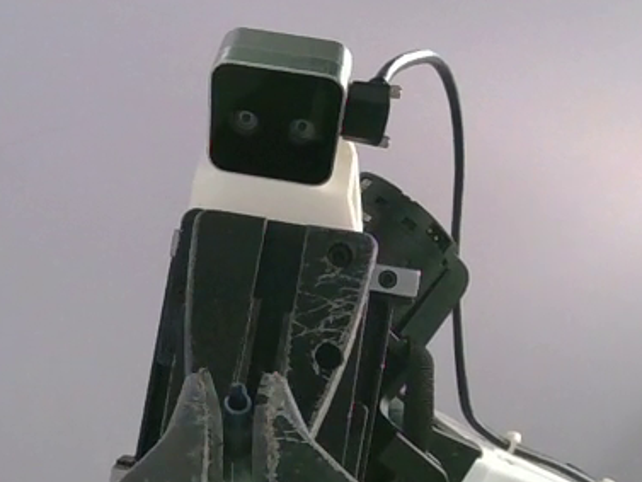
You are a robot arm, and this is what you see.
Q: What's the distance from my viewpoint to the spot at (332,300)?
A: Approximately 8.2in.
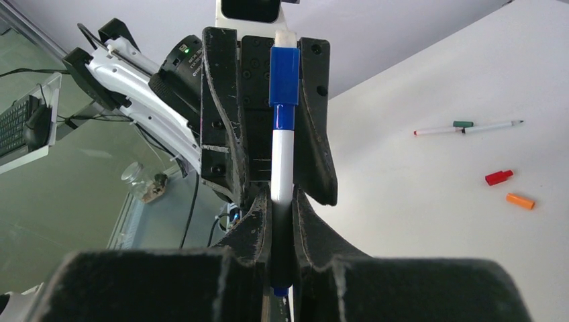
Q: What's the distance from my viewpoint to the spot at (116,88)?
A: Approximately 16.0in.
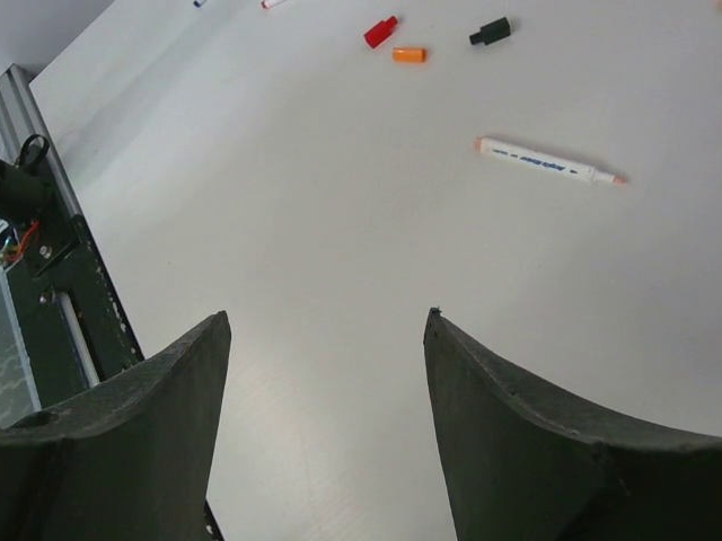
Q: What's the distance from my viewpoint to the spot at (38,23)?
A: Approximately 27.7in.
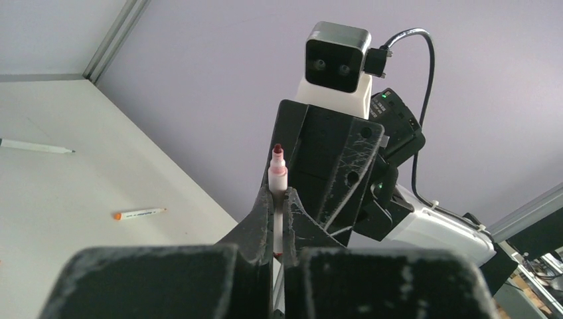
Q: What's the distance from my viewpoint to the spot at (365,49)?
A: Approximately 7.4in.
